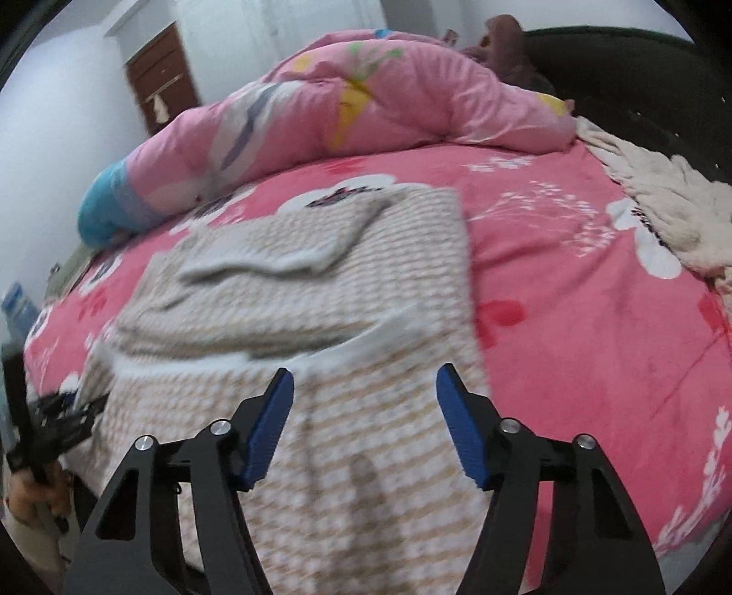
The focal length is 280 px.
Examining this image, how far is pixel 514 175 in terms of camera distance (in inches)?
14.47

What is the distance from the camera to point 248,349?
0.201 metres

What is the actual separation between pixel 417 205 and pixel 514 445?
0.247 m

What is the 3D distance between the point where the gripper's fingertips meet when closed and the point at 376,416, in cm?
3.9

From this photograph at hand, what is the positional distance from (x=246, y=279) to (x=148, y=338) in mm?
139

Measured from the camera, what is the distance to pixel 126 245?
0.672 meters

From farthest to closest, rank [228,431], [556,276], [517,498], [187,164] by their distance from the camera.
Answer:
[187,164] → [556,276] → [228,431] → [517,498]

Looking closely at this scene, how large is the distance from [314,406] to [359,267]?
0.385ft

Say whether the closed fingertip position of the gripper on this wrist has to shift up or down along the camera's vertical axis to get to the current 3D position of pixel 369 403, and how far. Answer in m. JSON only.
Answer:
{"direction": "down", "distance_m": 0.024}

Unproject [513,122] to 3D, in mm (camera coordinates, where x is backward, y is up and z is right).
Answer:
(-417, 353, 297)

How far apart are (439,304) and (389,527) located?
0.140m

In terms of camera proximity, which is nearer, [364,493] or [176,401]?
[364,493]

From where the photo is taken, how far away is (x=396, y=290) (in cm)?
20.0

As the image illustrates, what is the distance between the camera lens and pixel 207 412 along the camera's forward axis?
0.527 ft

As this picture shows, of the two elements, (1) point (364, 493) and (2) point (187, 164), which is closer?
(1) point (364, 493)

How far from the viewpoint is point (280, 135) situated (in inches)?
21.34

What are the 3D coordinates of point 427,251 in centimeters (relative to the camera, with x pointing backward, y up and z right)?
(-22.5, 4.1, 5.3)

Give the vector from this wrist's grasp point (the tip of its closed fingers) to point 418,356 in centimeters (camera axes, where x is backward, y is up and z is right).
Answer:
(-3.6, 0.4, 3.2)

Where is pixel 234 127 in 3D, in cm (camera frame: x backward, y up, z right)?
(-51.1, 40.3, -29.8)

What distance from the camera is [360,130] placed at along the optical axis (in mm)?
524

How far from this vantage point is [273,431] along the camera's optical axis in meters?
0.084

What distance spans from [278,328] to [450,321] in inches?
4.59

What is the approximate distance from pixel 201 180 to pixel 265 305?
0.590m

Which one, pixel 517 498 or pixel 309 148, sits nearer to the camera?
pixel 517 498

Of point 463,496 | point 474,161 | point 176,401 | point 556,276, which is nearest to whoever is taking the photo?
point 463,496

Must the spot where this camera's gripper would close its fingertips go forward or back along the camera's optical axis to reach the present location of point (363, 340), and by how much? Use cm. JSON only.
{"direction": "forward", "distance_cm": 4.6}

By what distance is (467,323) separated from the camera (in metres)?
0.174
